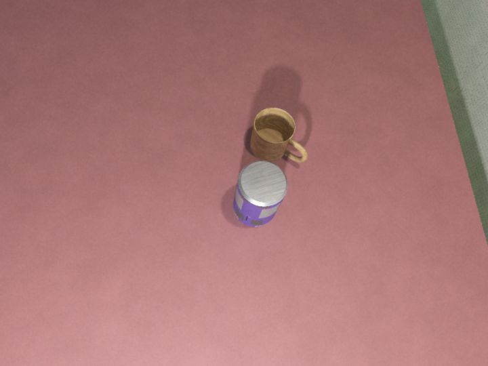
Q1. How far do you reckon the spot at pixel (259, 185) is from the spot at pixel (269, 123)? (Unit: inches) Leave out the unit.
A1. 7

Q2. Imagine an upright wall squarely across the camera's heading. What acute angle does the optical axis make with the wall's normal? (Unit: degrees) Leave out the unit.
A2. 66

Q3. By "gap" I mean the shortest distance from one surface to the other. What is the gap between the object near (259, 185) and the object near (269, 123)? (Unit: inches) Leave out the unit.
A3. 2

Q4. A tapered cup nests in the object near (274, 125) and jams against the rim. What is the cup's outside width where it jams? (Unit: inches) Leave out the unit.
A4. 3

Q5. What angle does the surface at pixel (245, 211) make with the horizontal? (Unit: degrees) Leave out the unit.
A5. 90

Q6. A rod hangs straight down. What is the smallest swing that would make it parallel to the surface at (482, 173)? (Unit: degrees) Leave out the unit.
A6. 0

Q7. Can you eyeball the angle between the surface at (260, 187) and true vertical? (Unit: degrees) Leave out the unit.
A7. 90

